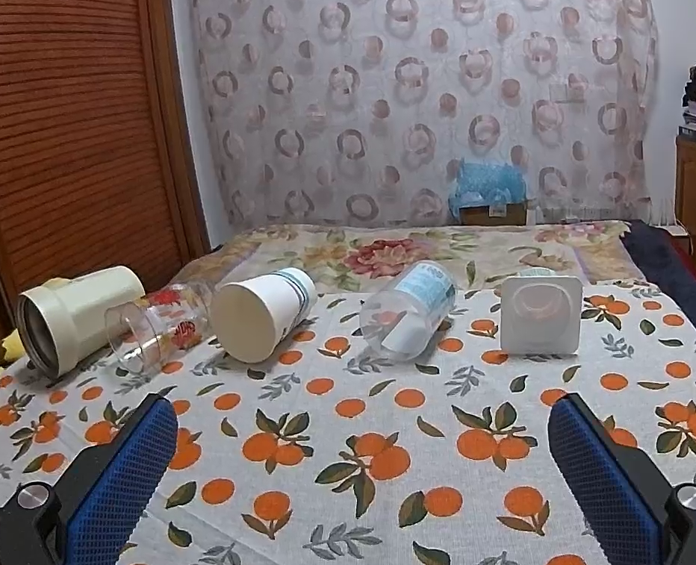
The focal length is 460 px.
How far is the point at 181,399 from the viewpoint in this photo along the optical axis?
347mm

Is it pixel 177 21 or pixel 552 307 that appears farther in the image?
pixel 177 21

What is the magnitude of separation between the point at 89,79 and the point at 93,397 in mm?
1061

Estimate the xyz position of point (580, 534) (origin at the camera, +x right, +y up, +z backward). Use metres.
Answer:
(0.114, -0.127, -0.183)

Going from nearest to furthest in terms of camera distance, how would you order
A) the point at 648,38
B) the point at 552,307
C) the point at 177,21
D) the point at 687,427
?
the point at 687,427 < the point at 552,307 < the point at 648,38 < the point at 177,21

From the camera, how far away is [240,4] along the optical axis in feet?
6.652

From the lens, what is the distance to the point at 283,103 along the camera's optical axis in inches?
86.52

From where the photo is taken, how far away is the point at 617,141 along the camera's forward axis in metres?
1.816

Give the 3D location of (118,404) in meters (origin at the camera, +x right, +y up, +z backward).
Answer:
(-0.195, -0.104, -0.346)

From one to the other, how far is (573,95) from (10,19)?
7.070 feet

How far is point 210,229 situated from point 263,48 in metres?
1.017

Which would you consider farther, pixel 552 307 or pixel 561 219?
pixel 561 219

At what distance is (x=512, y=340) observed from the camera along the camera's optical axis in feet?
1.115

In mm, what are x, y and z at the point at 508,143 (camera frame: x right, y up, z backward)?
(760, 657, -2020)

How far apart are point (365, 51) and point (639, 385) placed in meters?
2.099

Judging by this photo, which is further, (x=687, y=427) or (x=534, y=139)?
(x=534, y=139)

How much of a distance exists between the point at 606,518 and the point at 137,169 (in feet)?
4.726

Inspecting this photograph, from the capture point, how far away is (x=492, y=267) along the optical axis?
3.898 feet

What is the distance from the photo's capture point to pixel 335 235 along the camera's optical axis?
1.584m

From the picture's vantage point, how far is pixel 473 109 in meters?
2.004

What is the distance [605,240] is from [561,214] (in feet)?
2.733

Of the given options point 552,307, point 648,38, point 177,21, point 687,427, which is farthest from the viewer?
point 177,21

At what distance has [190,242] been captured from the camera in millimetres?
1592
